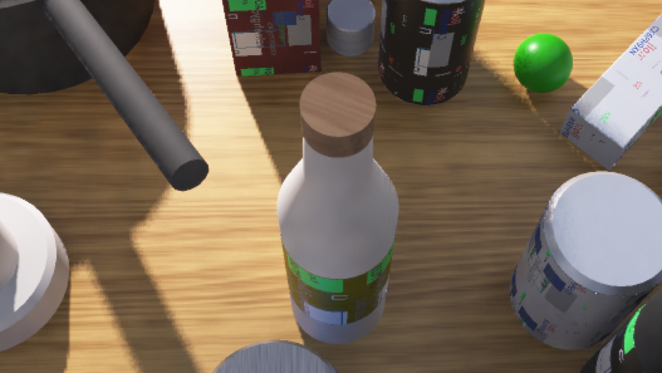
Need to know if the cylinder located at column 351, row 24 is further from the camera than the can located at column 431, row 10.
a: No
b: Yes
b
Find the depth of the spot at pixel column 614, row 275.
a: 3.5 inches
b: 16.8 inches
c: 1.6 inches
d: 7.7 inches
b
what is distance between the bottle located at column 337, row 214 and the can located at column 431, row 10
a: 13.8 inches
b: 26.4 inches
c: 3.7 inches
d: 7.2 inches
d
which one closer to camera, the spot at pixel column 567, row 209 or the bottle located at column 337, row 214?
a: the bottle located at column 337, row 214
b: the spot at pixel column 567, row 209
a
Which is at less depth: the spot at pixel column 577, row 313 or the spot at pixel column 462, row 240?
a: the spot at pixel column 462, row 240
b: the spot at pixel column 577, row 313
b
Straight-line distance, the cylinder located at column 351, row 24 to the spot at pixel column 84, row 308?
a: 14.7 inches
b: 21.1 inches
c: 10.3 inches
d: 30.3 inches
c
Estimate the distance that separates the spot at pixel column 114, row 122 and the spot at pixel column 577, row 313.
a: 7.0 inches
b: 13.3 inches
b
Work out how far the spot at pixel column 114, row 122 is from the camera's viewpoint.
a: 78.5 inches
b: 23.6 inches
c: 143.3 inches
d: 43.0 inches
b
